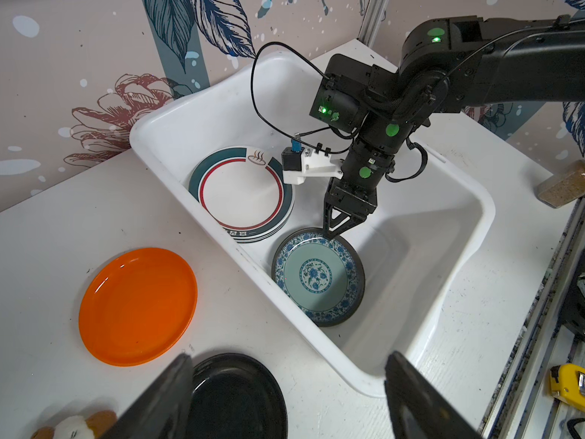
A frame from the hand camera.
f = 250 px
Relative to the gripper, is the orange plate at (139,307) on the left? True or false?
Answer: True.
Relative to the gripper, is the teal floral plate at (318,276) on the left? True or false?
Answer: False.
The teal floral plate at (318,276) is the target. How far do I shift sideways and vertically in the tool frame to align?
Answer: 5.5cm right / 17.7cm down.
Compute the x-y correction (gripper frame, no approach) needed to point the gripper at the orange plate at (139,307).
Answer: 21.0cm left / 18.1cm down.
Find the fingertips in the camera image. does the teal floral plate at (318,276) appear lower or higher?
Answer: Higher.
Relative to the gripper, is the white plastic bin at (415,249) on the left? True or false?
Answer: False.
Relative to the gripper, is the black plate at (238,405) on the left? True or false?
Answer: True.
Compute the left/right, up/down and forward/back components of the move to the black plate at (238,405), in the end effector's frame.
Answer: 6.1cm left / 25.8cm down / 13.0cm forward.
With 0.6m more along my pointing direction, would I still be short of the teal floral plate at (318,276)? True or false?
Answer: False.
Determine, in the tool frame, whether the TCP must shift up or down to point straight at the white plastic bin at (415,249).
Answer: Down.
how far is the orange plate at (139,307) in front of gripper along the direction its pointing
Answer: Around 21.2cm.
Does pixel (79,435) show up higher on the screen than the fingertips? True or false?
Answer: False.
